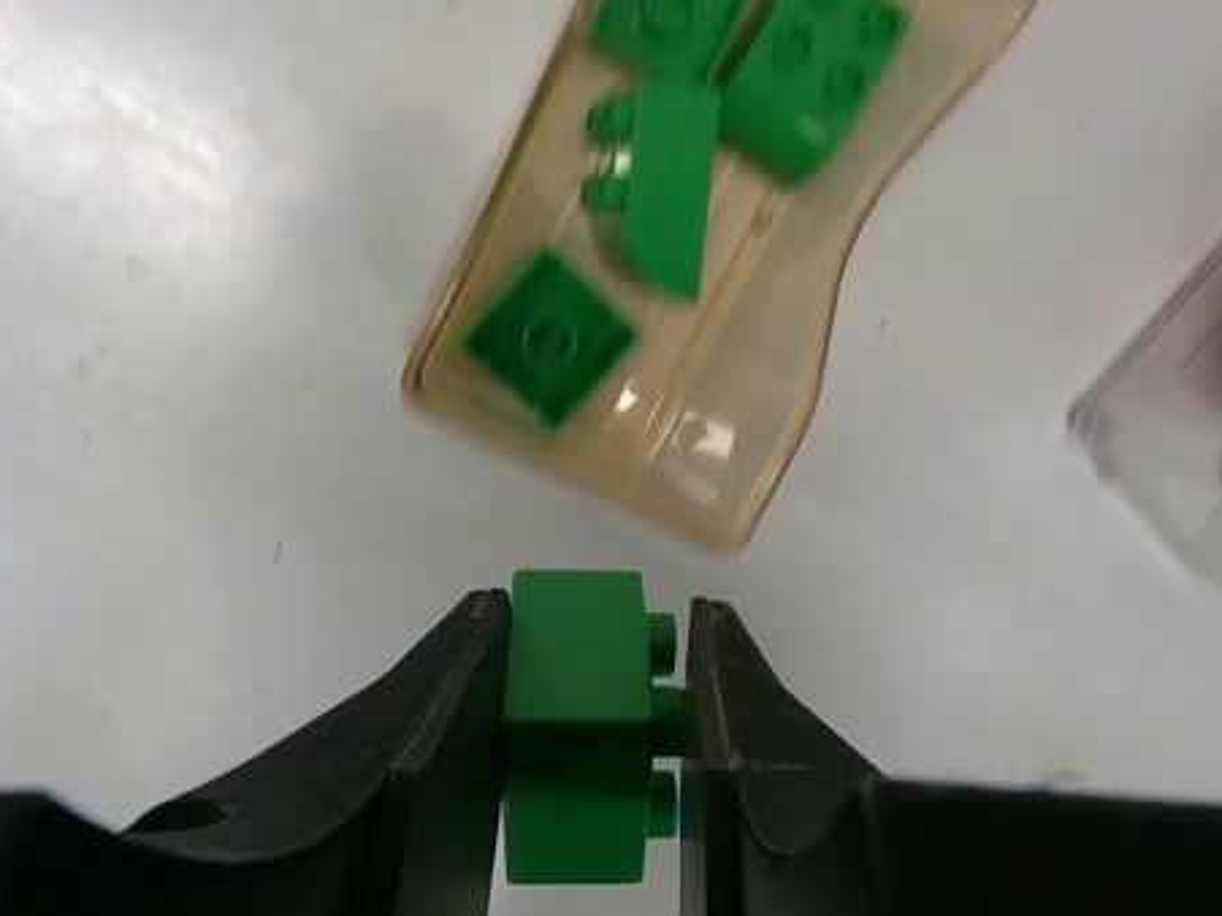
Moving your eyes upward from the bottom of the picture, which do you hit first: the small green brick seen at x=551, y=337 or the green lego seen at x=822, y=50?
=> The small green brick.
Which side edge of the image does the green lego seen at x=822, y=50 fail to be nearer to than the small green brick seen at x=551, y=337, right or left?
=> Left.
